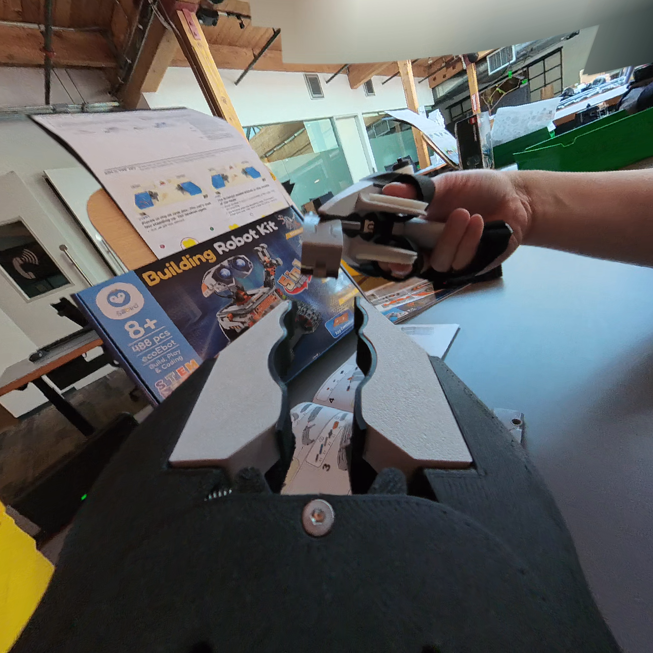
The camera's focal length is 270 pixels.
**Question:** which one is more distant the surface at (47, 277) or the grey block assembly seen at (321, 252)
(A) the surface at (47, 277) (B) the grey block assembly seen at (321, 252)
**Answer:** (A)

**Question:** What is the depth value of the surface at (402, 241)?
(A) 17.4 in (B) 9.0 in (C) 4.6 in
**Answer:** (B)

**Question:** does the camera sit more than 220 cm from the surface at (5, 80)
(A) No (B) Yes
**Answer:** (B)

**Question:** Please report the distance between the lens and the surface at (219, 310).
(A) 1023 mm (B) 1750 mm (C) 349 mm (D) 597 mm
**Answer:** (C)

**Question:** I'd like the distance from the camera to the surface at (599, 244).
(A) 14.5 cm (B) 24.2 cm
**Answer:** (B)

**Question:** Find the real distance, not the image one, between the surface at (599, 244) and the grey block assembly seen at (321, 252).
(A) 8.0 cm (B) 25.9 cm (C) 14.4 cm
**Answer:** (B)

